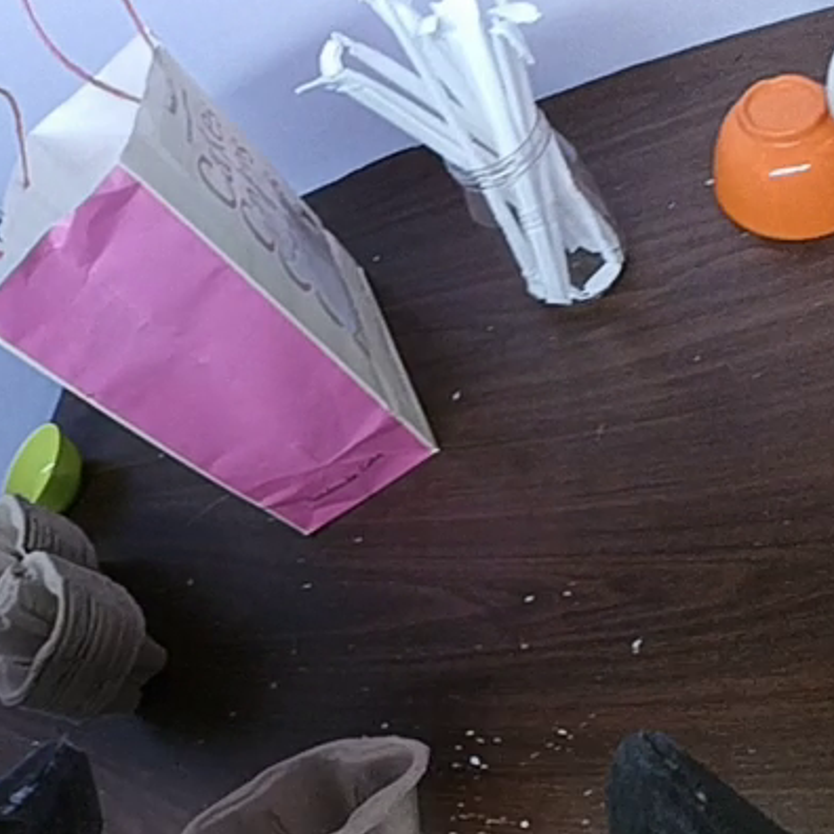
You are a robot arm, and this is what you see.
Would the pink-and-cream paper bag seen at (154,272) be too far away for the gripper fingertips to reach if they can move at most 12 cm in a straight line?
a) No b) Yes
b
To move the orange bowl seen at (797,177) onto the spot where the pink-and-cream paper bag seen at (154,272) is, which way and how far in camera left/right, up/down and forward/back?
a) left by 34.3 cm, down by 6.7 cm and back by 1.5 cm b) right by 34.3 cm, up by 6.7 cm and back by 1.5 cm c) right by 34.3 cm, down by 6.7 cm and back by 1.5 cm d) left by 34.3 cm, up by 6.7 cm and back by 1.5 cm
a
